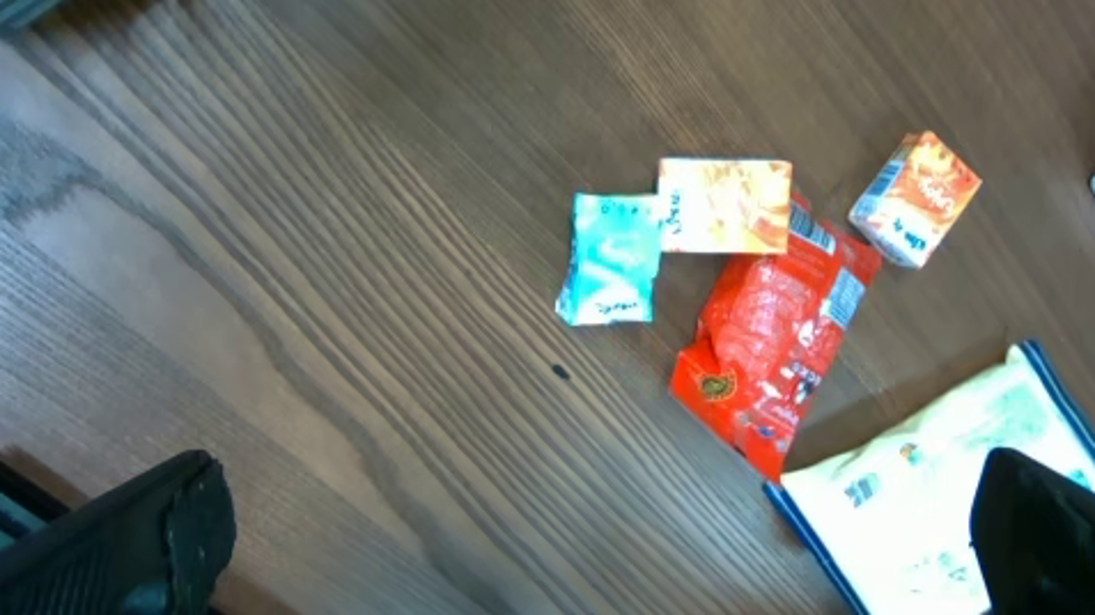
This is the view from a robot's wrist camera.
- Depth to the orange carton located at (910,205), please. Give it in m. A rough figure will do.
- ~0.47 m
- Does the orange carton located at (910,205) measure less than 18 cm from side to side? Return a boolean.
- true
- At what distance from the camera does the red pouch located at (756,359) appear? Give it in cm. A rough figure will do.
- ~43 cm
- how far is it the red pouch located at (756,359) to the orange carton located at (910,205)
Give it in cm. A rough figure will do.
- ~14 cm
